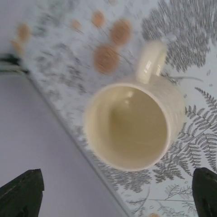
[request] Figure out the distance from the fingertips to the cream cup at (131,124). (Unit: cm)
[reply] 18.5 cm.
